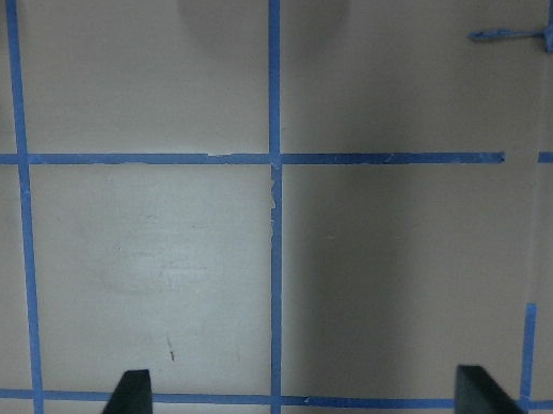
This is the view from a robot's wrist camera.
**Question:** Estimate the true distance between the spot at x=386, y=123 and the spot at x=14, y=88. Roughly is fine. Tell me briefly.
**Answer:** About 35 centimetres apart.

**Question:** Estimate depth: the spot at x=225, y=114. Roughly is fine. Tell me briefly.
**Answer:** Depth: 45 centimetres.

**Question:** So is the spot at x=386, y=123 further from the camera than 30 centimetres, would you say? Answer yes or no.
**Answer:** yes

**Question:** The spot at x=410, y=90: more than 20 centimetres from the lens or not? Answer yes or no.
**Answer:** yes

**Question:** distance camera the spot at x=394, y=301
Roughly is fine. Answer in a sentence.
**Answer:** I'd estimate 48 centimetres.

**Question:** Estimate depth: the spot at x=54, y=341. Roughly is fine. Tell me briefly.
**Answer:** Approximately 49 centimetres.

